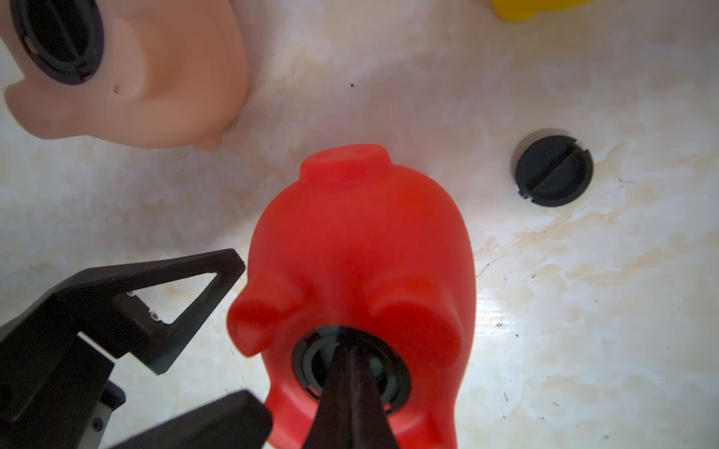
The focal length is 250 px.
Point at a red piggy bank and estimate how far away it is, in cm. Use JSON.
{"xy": [360, 262], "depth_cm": 8.0}
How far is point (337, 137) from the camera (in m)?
0.178
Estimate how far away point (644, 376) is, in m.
0.152
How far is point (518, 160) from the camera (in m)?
0.152
